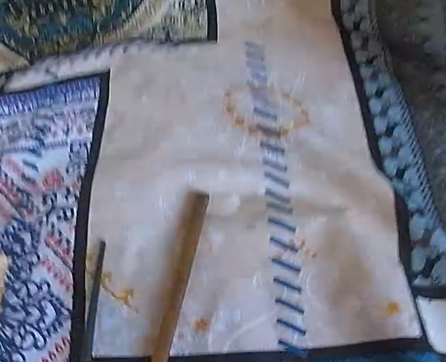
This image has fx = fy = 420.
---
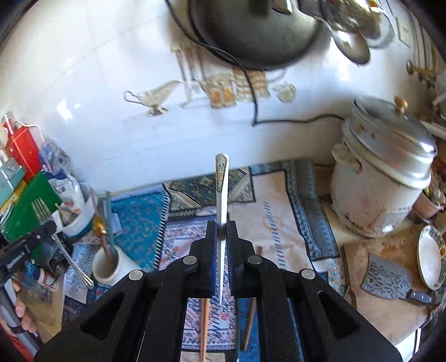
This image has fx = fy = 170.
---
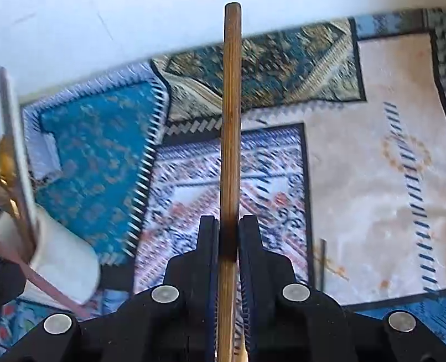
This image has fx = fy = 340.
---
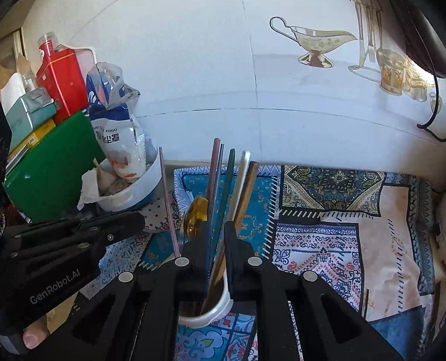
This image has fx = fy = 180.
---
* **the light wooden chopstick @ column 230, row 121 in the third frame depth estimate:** 4.9 inches
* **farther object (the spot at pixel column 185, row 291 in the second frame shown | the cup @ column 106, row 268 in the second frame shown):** The cup @ column 106, row 268 in the second frame shown
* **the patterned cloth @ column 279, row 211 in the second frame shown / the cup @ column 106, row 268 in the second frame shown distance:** 17.3 inches
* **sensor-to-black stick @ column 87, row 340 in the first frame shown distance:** 7.2 inches
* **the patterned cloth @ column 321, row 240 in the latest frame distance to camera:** 10.7 inches
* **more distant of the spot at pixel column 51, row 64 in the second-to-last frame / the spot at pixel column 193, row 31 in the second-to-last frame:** The spot at pixel column 51, row 64 in the second-to-last frame
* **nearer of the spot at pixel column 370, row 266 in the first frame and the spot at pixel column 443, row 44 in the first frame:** The spot at pixel column 370, row 266 in the first frame
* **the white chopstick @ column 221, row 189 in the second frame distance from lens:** 4.8 inches
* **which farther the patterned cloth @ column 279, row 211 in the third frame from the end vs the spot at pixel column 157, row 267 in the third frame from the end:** The patterned cloth @ column 279, row 211 in the third frame from the end
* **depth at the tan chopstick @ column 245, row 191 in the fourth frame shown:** 5.9 inches
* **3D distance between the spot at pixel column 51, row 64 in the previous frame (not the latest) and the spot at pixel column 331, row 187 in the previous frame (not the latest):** 15.9 inches
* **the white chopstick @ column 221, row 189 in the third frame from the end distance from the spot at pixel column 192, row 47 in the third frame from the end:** 11.6 inches
